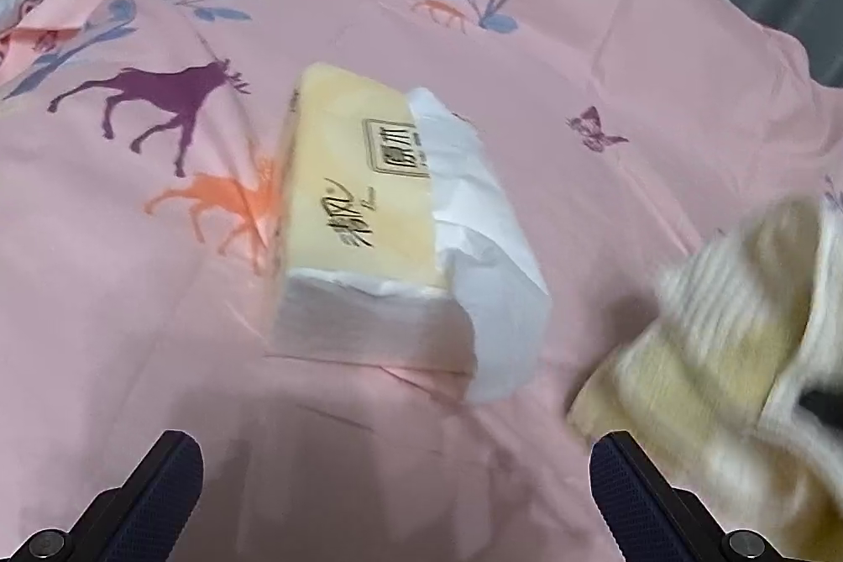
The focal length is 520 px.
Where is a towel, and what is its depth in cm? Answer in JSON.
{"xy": [769, 313], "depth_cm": 15.2}
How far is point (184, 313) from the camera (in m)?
0.171
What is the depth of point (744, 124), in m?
0.515
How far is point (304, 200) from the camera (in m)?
0.162
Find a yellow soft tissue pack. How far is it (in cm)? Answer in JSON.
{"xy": [405, 260], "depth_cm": 15.7}
